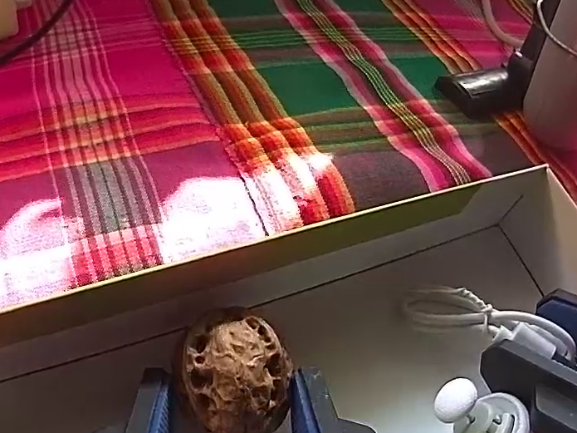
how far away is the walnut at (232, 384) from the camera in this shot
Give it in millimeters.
108 millimeters.
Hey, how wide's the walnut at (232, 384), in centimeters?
2.5 centimeters.
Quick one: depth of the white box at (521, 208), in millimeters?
164 millimeters.
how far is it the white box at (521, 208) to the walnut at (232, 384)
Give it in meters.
0.127 meters.
